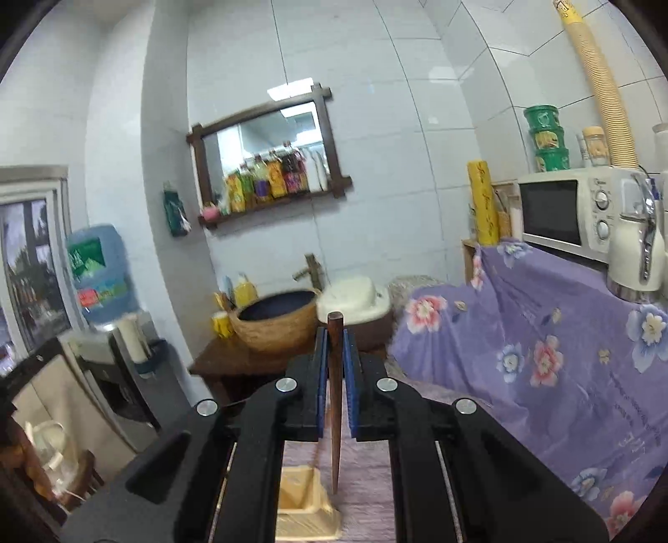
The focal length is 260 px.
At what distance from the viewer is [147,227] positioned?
0.816m

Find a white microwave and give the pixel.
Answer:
[563, 213]

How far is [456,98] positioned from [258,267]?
1352 millimetres

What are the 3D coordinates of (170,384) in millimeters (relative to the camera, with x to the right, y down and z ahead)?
(-749, 521, 915)

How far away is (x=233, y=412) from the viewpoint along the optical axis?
2.80 inches

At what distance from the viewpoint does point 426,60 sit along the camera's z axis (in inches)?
37.33

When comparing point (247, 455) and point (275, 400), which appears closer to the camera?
point (247, 455)

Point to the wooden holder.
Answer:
[304, 501]

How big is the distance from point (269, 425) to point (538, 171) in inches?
39.97

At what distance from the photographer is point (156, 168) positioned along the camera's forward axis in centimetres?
85.1

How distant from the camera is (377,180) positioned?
112.8 cm

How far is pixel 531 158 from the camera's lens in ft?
2.277

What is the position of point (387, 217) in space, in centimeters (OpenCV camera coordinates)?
(24.4, -24.3, 116.3)

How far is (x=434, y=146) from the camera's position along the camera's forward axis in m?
1.069

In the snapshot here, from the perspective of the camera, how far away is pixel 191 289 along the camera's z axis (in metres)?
1.033

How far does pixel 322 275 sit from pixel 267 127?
30.98 inches

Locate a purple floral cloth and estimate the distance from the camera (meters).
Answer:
(542, 355), 0.521 meters

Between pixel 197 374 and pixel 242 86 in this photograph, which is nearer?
pixel 197 374

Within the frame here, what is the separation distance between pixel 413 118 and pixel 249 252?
3.426 ft

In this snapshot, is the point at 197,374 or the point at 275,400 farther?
the point at 197,374
